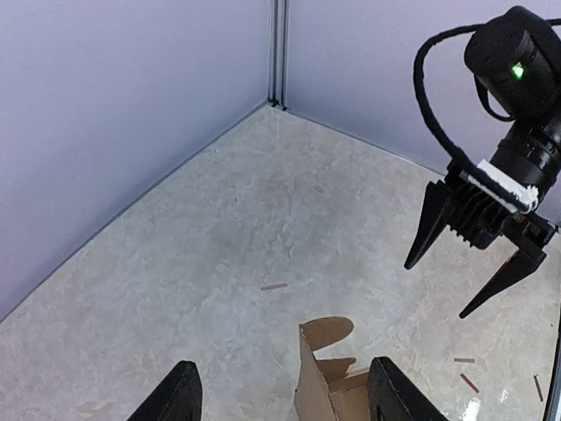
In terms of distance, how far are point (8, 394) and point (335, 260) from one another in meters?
0.500

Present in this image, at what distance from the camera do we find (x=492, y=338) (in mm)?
409

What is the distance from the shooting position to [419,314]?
441 mm

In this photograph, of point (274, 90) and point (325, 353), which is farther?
point (274, 90)

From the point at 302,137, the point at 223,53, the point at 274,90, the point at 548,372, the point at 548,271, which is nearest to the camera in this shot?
the point at 548,372

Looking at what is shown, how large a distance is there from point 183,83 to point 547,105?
53.5cm

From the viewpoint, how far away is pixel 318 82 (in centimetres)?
76.1

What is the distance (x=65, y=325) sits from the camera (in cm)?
40.4

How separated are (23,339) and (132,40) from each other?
0.450 meters

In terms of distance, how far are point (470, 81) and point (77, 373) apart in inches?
30.53

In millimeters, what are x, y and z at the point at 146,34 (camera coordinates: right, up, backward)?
(-196, 256, -447)

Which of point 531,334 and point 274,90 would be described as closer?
point 531,334

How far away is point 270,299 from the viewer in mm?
455

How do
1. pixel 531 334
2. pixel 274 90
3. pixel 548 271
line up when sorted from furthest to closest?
pixel 274 90 > pixel 548 271 > pixel 531 334

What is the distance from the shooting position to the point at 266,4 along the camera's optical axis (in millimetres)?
645

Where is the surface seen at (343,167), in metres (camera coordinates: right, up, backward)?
(0.116, 0.079, -0.643)

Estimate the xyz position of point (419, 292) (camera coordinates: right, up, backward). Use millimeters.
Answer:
(196, -117, -465)

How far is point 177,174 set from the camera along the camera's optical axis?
614 millimetres

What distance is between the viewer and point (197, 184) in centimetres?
59.8

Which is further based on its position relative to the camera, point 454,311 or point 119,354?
point 454,311

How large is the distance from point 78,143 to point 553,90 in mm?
537

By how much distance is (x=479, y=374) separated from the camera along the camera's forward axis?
14.79 inches

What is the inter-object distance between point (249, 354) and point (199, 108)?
44.5cm
